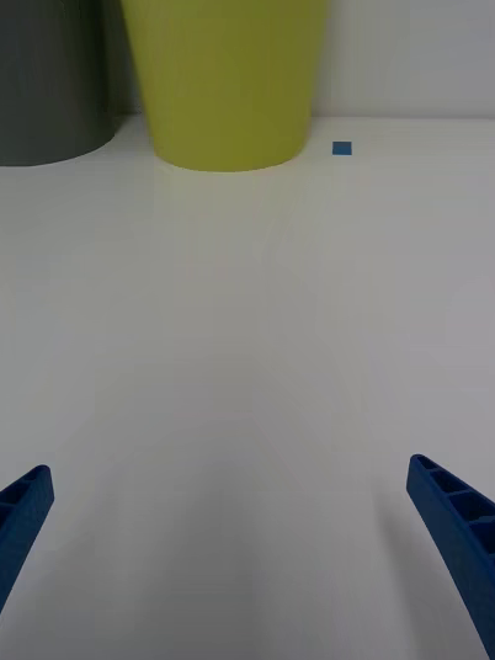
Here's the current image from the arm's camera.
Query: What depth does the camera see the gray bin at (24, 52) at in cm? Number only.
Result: 40.0
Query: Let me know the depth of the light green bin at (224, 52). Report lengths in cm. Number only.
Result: 37.5
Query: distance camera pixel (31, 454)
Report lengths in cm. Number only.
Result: 20.0
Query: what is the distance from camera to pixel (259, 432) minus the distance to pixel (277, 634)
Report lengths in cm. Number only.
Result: 6.2
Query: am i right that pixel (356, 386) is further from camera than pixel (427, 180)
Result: Nope
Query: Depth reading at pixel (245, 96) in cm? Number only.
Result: 40.2
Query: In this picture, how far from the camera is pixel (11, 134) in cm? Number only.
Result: 44.0
